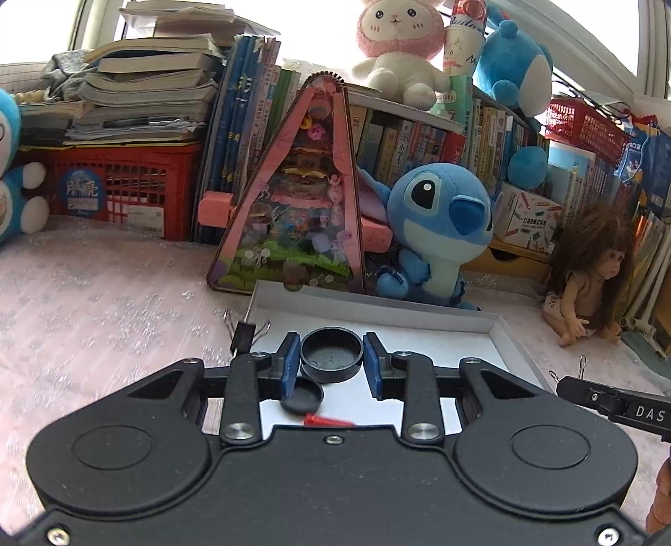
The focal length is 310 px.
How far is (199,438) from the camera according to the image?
53 millimetres

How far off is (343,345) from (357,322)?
178mm

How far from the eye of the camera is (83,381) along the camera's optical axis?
0.569ft

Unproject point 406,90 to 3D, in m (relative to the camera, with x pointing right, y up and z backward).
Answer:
(0.110, 0.262, -0.413)

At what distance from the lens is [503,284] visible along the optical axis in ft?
1.57

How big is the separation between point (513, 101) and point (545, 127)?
0.21 metres

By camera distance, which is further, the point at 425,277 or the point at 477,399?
the point at 425,277

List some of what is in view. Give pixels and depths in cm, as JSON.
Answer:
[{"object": "small binder clip", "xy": [244, 334], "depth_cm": 23.3}, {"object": "pink triangular dollhouse", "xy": [294, 202], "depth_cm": 32.2}, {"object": "blue Stitch plush", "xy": [436, 227], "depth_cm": 33.2}, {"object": "shallow white box lid", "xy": [420, 313], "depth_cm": 34.1}, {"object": "black round cap", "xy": [331, 355], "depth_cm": 15.5}]

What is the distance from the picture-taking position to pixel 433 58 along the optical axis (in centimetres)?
43.4

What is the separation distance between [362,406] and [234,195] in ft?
0.94

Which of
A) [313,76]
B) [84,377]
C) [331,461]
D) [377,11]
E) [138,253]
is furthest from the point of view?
[377,11]

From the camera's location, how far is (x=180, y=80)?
29.5cm

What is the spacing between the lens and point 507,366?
0.31 metres

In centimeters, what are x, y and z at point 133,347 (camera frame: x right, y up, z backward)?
(-17.2, -7.1, -22.3)

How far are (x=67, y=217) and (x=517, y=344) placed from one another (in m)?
0.64

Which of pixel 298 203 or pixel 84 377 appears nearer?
pixel 84 377

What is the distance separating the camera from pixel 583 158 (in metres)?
0.44

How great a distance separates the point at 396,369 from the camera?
103mm
